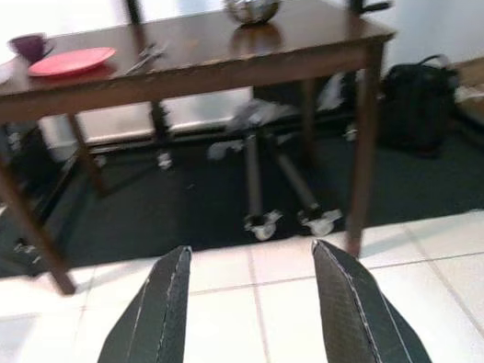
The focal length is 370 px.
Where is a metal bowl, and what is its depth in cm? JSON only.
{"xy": [253, 5], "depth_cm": 93.8}
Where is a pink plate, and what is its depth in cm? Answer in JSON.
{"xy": [73, 62], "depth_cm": 86.4}
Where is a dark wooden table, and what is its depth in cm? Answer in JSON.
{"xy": [200, 67], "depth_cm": 74.1}
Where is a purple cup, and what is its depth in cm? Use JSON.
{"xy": [31, 45], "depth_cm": 92.0}
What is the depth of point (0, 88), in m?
0.814
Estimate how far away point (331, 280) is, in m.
0.094
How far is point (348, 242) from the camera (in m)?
1.071
